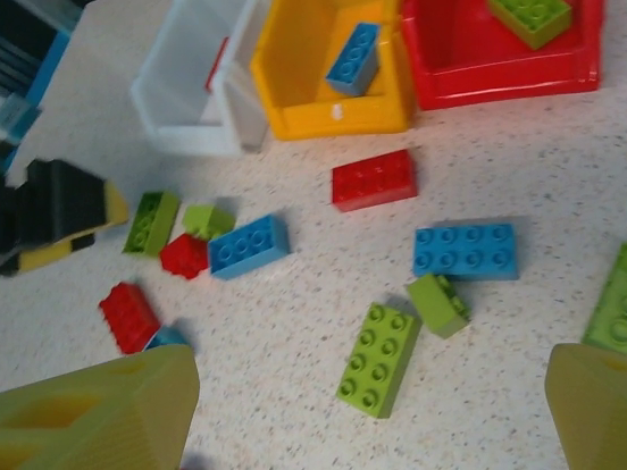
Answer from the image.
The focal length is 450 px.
<question>If I push the blue brick @ column 467, row 252 from its left side, will it move toward the centre or away from the centre of the photo?</question>
<answer>away from the centre</answer>
<question>If this photo were printed and then turned round through a half circle, which side would the blue brick @ column 467, row 252 be on, right or left?</question>
<answer>left</answer>
